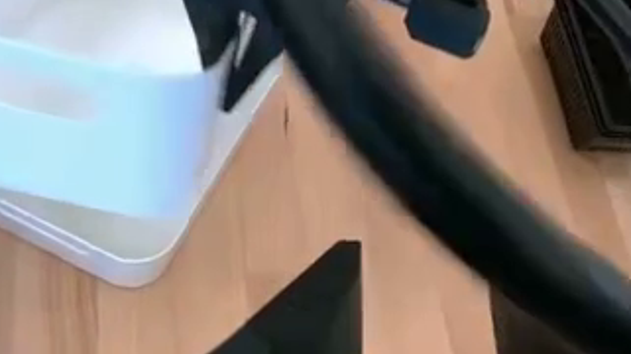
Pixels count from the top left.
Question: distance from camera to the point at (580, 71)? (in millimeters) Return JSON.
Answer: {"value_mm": 543}

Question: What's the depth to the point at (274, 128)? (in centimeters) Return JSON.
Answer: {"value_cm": 50.0}

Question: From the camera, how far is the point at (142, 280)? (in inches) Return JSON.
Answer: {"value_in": 16.4}

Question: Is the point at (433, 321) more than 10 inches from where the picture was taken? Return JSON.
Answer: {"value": true}

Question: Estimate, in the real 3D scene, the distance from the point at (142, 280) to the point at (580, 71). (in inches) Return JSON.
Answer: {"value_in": 15.8}

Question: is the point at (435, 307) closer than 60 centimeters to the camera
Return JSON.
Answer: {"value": true}

